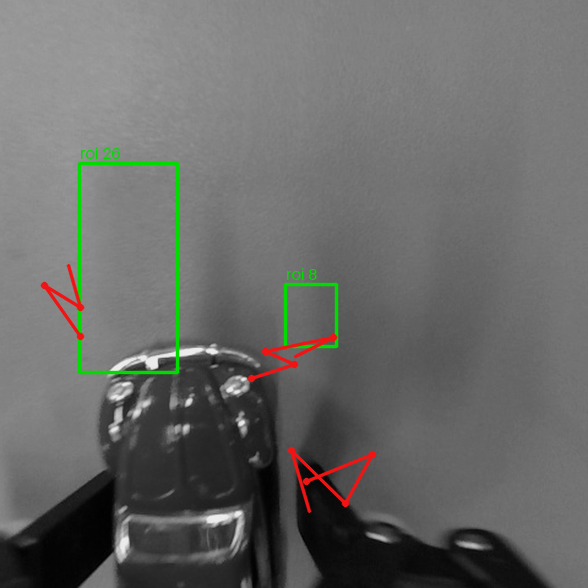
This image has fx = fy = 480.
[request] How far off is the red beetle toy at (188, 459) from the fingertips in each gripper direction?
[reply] left by 3 millimetres, then up by 26 millimetres, then back by 43 millimetres
